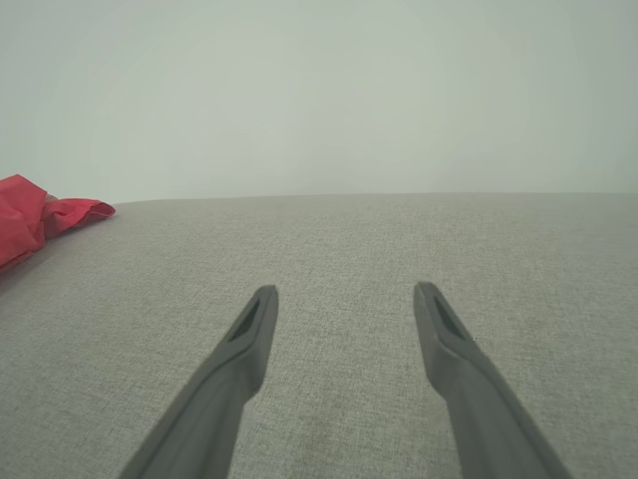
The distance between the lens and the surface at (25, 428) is 18.5cm.
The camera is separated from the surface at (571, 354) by 15.6cm.
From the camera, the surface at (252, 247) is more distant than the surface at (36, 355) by 7.5cm.
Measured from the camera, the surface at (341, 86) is 53.0cm away.
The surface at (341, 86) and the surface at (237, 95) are 18.6cm apart.
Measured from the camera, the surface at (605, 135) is 42.4cm away.
